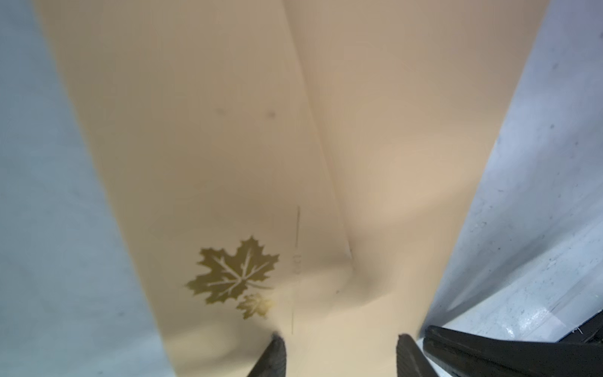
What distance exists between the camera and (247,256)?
0.071 m

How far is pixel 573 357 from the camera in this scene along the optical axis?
0.277 feet

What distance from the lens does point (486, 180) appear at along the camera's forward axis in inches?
3.32

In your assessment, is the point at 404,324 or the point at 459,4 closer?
the point at 459,4

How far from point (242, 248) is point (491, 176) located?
0.086m

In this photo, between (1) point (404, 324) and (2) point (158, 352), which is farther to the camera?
(1) point (404, 324)

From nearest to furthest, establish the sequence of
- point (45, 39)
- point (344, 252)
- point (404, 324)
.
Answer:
1. point (45, 39)
2. point (344, 252)
3. point (404, 324)

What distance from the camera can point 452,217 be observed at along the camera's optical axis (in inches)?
3.58

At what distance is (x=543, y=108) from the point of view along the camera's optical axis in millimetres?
74

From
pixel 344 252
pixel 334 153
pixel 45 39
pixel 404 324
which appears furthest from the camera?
pixel 404 324

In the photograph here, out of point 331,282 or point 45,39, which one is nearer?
point 45,39

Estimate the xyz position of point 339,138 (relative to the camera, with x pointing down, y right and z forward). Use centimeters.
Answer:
(-1.1, 0.9, 6.0)

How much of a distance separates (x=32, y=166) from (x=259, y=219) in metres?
0.041

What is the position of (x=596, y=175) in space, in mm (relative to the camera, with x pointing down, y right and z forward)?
(-6, 142, 108)

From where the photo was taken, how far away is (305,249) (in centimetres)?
7.7

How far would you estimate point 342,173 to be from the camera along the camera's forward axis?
2.59 inches

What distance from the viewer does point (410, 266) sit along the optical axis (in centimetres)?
10.0

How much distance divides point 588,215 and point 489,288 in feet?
0.228

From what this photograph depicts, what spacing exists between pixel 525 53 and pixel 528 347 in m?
0.108

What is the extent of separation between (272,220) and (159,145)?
30 mm

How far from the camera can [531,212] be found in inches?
4.20

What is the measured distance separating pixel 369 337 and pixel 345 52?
115mm

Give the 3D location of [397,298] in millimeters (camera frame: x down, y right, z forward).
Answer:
(46, 43, 108)
